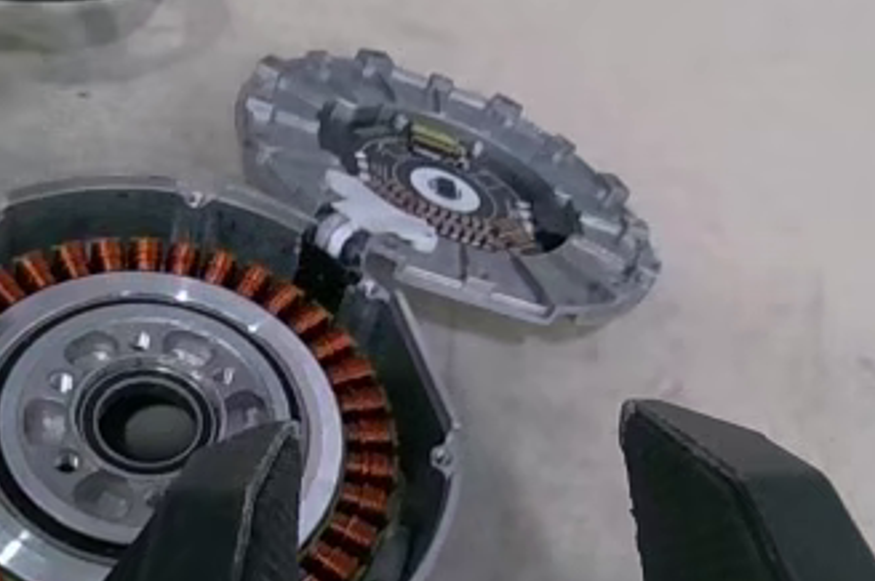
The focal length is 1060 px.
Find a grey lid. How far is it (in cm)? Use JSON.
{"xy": [537, 241], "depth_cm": 21.4}
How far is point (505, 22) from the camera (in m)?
0.281
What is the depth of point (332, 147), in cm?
21.3
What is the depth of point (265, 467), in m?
0.087
